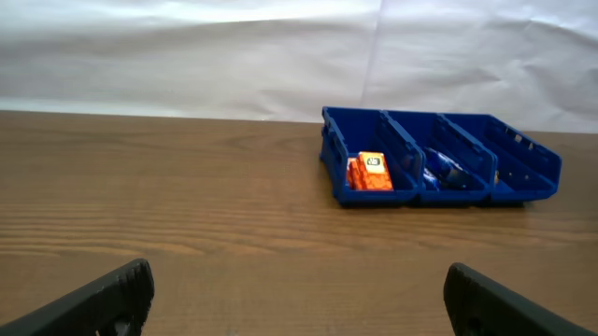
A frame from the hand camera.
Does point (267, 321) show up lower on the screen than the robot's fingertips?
Yes.
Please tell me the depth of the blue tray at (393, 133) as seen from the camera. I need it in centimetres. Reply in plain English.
The estimated depth of the blue tray at (393, 133) from the camera is 43.0 cm.
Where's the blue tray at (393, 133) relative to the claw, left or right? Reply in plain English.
To center on the blue tray at (393, 133), the arm must translate right.
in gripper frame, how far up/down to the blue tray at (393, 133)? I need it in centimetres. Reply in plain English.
For the arm to point straight at the blue tray at (393, 133), its up/down shift in the gripper's frame is 7.4 cm down.
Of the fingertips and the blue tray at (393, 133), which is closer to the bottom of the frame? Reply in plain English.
The fingertips are closer to the bottom edge than the blue tray at (393, 133).
